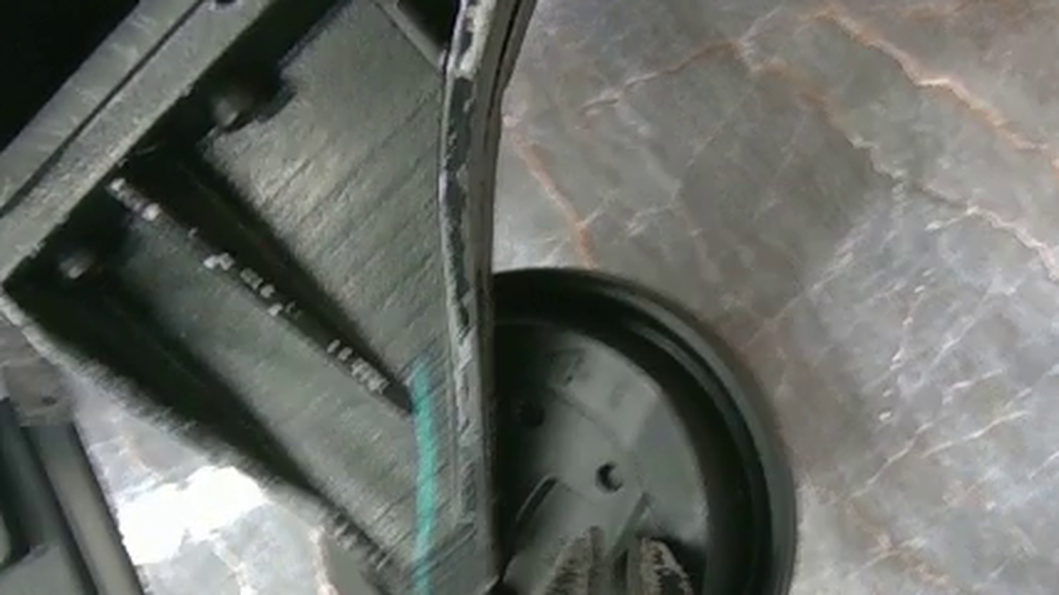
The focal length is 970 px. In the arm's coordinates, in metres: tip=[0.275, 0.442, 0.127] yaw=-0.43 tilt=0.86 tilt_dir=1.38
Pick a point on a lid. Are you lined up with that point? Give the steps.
Lid: at (673, 464)
Where the gripper would land, going straight down: (617, 564)
Gap right in the image: about 0.008 m
Gap up in the image: about 0.015 m
Image right, in the arm's axes = (cos(yaw), sin(yaw)) = (cos(-0.43), sin(-0.43)) = (0.909, -0.417)
Image up, in the arm's axes = (-sin(yaw), cos(yaw)) = (0.417, 0.909)
Move = gap right * image right + gap up * image up = 0.008 * (0.909, -0.417) + 0.015 * (0.417, 0.909) = (0.014, 0.010) m
Target = tip + move = (0.275, 0.442) + (0.014, 0.010) = (0.289, 0.452) m
Distance to move = sqrt(0.014^2 + 0.010^2) = 0.017 m
Lined up (within 0.02 m)? 0.017 < 0.02, so yes
